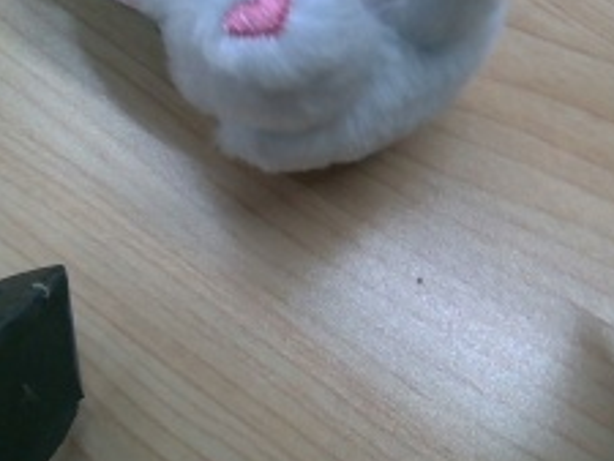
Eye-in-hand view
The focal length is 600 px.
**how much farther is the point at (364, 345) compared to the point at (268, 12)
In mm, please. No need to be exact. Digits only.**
34

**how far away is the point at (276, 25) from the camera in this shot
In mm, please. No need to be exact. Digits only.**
70

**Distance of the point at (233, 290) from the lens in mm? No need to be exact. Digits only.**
108

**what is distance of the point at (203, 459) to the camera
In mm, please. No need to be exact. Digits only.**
97

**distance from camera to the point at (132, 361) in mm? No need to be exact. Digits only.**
103

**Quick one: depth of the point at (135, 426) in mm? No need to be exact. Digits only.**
99

